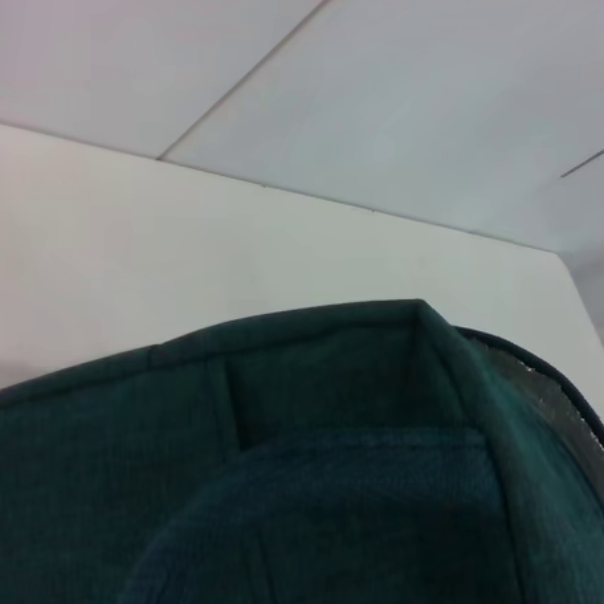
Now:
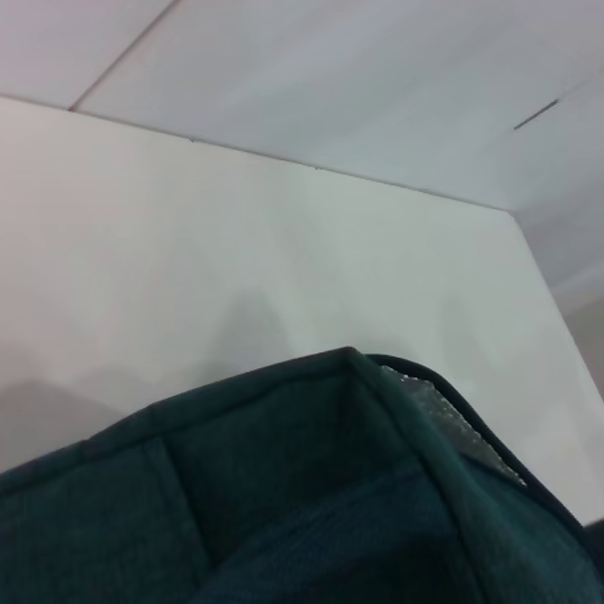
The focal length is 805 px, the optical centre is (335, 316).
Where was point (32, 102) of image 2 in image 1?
[129, 151]
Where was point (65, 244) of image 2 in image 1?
[154, 277]
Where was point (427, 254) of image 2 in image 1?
[476, 294]
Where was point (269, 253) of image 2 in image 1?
[330, 289]
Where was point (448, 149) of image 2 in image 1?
[499, 194]
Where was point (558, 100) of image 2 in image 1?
out of view
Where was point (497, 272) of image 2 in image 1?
[544, 312]
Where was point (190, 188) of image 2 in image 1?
[261, 229]
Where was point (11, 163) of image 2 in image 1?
[110, 205]
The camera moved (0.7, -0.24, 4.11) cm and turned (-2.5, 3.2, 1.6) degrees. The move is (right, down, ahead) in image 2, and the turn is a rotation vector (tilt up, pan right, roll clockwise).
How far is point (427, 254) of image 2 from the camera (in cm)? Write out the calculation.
Match in image 1: (476, 294)
Lens distortion: small
With the camera's turn undone = (476, 294) rotated by (2.5, -3.2, -1.6) degrees = (429, 256)
Parallax in x = 429 - 427 = 2 px, too small to triangulate
Estimated depth ≈ 71.6 cm
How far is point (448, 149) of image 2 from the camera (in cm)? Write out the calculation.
Match in image 1: (499, 194)
Lens distortion: small
With the camera's turn undone = (499, 194) rotated by (2.5, -3.2, -1.6) degrees = (450, 155)
Parallax in y = 155 - 149 = 6 px, too small to triangulate
Estimated depth ≈ 68.8 cm
